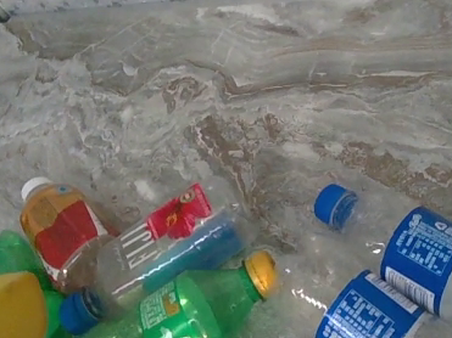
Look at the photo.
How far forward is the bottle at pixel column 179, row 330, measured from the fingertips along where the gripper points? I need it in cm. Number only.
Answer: 14.6
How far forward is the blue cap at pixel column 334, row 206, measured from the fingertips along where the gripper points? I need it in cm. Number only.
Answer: 21.1
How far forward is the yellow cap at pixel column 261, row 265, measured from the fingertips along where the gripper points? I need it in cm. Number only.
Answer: 18.0
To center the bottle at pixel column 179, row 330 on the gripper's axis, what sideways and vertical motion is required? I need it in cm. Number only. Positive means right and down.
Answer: (-6.1, 18.3)
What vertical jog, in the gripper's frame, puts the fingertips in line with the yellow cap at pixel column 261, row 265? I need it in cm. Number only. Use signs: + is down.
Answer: 16.0
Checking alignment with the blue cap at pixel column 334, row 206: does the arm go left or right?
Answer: right
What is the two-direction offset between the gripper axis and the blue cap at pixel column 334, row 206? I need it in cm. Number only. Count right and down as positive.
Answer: (4.3, 13.3)
